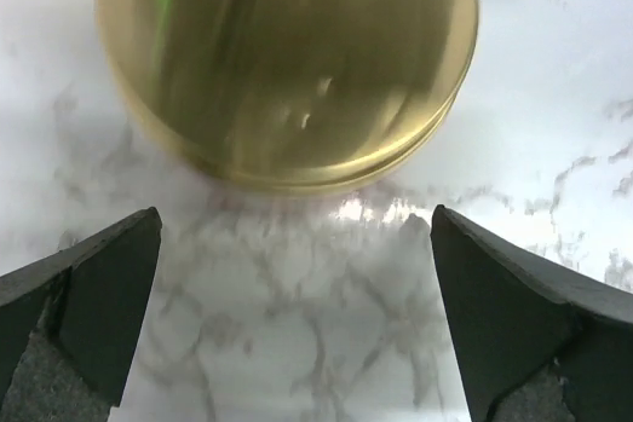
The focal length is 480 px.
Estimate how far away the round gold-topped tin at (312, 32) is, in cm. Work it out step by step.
Physical size ≈ 8.0 cm
Opposite edges: (101, 32), (476, 32)
Size in the image = 476 - 101 = 375 px
Depth = focal length · physical size / size in the image = 480 · 8.0 / 375 = 10.2 cm
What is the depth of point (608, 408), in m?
0.065
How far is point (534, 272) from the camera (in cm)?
9.3
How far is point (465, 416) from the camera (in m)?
0.148
